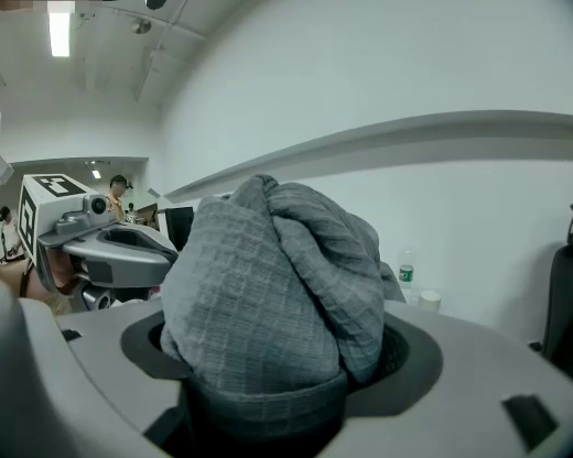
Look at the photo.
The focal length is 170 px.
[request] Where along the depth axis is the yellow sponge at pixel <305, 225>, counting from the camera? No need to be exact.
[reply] I can't see the yellow sponge here.
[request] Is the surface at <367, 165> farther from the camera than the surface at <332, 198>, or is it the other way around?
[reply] the surface at <332, 198>
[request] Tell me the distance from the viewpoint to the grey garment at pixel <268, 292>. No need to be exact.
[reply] about 0.07 metres
